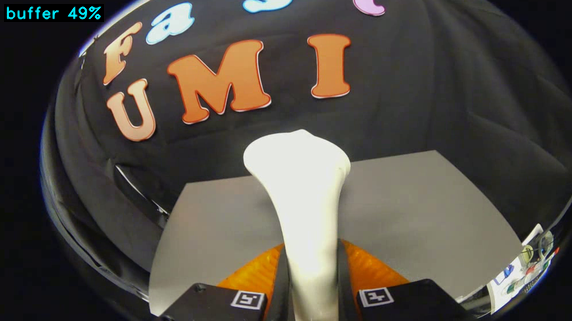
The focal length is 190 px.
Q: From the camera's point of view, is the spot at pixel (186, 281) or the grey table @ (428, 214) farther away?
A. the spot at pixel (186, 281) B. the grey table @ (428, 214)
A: B.
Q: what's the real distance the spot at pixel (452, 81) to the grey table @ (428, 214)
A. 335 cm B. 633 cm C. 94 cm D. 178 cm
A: C.
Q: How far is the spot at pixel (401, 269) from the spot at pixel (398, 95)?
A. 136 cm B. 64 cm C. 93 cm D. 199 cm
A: C.
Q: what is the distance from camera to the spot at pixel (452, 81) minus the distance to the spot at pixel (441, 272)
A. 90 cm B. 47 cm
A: B.
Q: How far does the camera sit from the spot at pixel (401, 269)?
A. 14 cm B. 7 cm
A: A.
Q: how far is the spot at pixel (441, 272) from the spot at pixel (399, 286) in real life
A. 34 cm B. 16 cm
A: B.
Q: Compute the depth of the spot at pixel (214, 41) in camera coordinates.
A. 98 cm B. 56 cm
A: B.
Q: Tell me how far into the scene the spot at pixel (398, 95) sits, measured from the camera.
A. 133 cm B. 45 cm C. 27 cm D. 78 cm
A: D.
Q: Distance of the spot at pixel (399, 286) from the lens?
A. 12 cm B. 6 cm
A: B.
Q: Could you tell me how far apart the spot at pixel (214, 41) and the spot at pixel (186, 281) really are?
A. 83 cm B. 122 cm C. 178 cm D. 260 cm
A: A.
